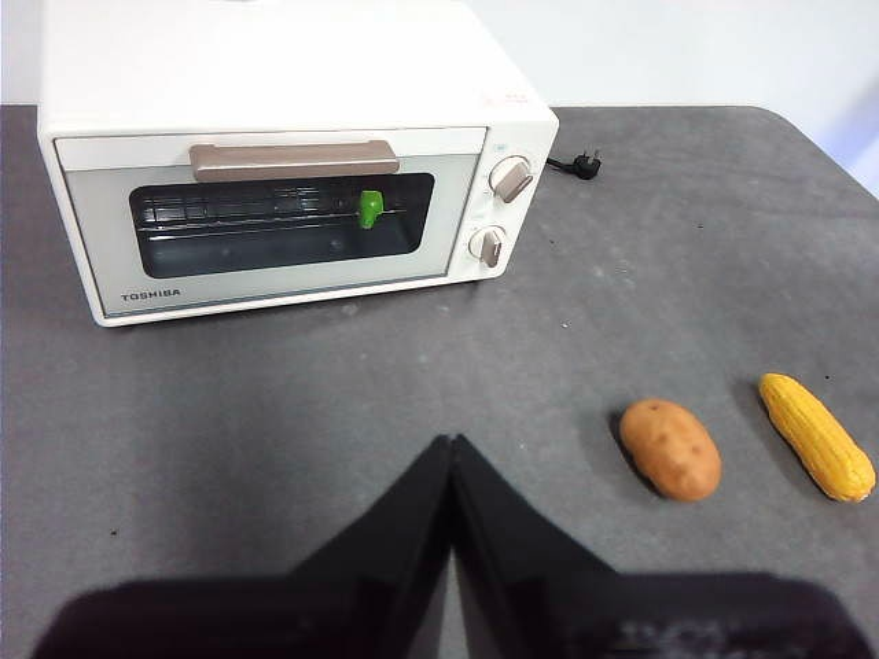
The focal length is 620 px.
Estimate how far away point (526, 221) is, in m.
0.74
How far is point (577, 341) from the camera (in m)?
0.63
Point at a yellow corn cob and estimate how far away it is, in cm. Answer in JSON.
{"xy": [816, 434], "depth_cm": 56.0}
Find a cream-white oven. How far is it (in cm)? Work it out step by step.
Pixel: (297, 150)
Opposite edges: (47, 162), (543, 162)
Span in pixels = 543 - 47 = 496 px
Actual span ≈ 35.1 cm
Distance = focal length · actual span / span in pixels = 620 · 35.1 / 496 = 43.9 cm
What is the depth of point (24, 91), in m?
0.69
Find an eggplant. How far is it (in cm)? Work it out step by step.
Pixel: (370, 209)
Opposite edges: (371, 190), (371, 227)
Span in pixels = 227 - 190 = 37 px
Actual span ≈ 3.2 cm
Distance = focal length · actual span / span in pixels = 620 · 3.2 / 37 = 53.6 cm
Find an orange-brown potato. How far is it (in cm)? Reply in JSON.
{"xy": [669, 449], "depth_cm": 49.8}
